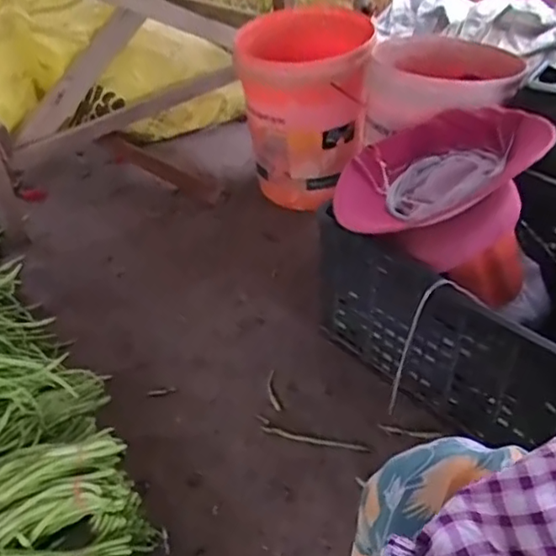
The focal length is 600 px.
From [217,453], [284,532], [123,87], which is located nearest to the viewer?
[284,532]

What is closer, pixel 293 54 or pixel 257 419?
pixel 257 419

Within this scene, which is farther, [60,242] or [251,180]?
[251,180]

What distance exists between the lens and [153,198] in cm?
162.2

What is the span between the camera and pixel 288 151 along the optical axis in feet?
4.604

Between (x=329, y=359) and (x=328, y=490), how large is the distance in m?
0.267

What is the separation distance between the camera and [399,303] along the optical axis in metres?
0.927

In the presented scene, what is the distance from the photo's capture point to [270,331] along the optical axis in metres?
1.152

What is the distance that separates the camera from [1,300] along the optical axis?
1.229m

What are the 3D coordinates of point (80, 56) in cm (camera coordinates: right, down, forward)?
(-44.5, -49.6, 137.0)

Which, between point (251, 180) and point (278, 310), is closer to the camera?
point (278, 310)

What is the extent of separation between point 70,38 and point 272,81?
463 mm

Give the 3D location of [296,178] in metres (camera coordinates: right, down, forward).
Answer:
(0.044, -0.236, 1.451)

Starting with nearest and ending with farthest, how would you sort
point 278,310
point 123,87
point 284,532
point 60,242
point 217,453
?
point 284,532, point 217,453, point 278,310, point 60,242, point 123,87

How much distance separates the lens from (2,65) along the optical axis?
50.68 inches

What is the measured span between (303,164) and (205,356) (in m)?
0.555

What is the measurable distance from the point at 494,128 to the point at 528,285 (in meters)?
0.269

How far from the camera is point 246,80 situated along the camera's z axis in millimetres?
1290

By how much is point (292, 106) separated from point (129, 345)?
0.592m

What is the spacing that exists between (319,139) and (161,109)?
0.507 meters

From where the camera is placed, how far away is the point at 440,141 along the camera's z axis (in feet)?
3.542

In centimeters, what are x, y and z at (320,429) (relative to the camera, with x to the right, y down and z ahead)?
(6.7, 24.3, 95.7)

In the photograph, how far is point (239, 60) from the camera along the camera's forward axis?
1.299 m
